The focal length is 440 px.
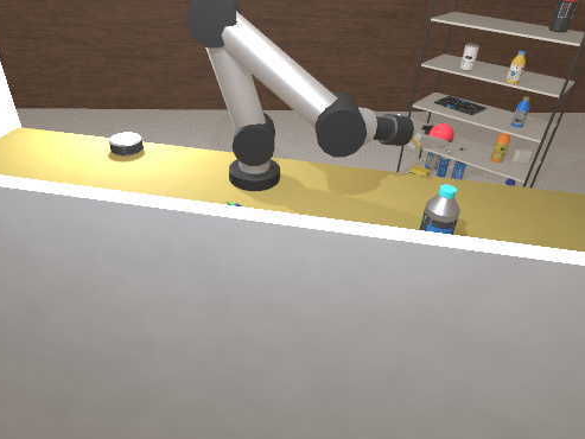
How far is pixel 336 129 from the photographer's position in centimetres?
83.1

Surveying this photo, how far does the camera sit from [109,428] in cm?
66.4

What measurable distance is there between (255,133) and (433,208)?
416 mm

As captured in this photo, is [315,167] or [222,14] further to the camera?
[315,167]

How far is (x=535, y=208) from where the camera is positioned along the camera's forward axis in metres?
1.052

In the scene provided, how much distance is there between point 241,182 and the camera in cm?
104.3

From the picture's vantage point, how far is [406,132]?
3.090 feet

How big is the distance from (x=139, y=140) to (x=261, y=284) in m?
0.875

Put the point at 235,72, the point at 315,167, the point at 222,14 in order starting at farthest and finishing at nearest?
the point at 315,167 → the point at 235,72 → the point at 222,14

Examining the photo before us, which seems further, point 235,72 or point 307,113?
point 235,72

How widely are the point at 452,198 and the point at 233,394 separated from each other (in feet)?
1.764

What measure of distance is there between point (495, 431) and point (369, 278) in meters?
0.274

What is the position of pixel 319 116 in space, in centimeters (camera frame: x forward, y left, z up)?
(84.3, -5.3, 19.7)

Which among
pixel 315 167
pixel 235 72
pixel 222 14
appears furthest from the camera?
pixel 315 167

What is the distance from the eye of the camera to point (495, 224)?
98.4 cm

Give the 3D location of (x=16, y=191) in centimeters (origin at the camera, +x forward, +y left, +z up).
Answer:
(42.8, 27.1, 2.7)

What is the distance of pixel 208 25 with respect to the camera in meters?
0.851

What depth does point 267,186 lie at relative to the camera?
41.54 inches

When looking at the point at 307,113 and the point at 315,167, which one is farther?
the point at 315,167

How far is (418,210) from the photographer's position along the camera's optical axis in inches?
40.09

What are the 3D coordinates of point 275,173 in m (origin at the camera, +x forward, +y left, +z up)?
(1.062, 0.040, 0.111)

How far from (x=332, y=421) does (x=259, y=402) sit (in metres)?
0.097

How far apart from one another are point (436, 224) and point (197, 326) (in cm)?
53.1
